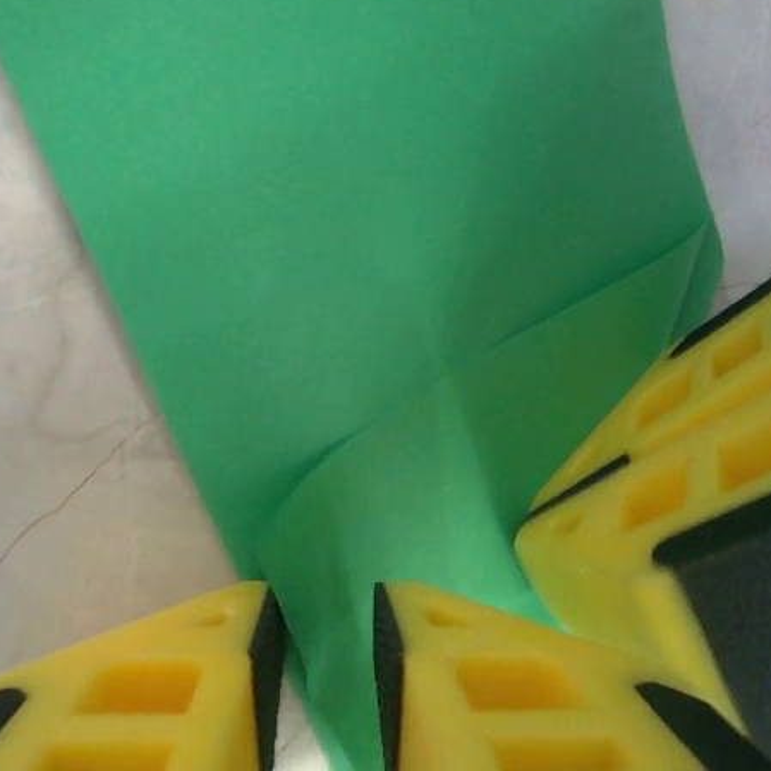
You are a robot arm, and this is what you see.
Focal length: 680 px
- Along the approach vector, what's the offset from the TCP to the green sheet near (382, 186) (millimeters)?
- Close to 26 millimeters.
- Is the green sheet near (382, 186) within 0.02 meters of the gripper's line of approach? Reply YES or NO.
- NO
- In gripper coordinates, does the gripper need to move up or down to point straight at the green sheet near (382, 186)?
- Go up.
